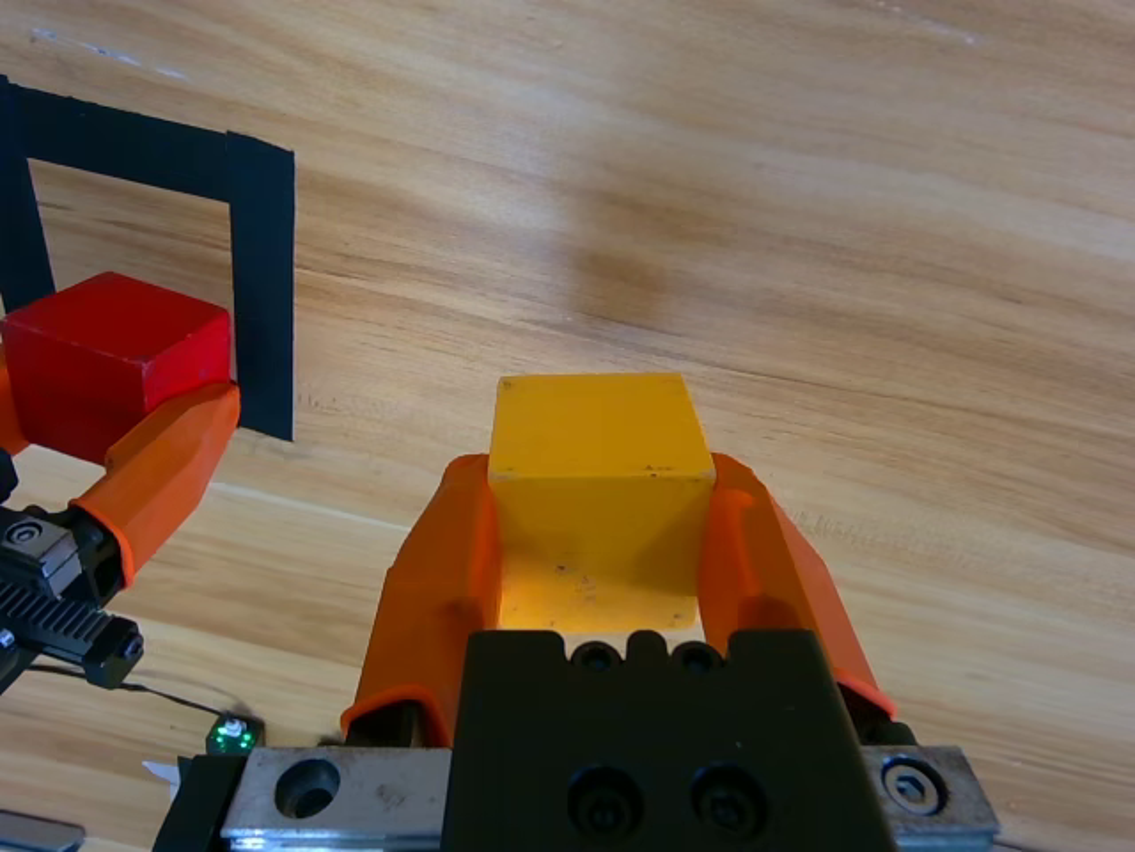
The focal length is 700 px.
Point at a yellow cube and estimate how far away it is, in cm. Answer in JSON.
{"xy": [600, 462], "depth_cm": 12.9}
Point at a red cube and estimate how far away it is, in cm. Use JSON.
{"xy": [96, 354], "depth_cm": 17.8}
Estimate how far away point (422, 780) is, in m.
0.076
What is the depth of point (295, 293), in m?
0.221
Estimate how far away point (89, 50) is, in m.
0.189
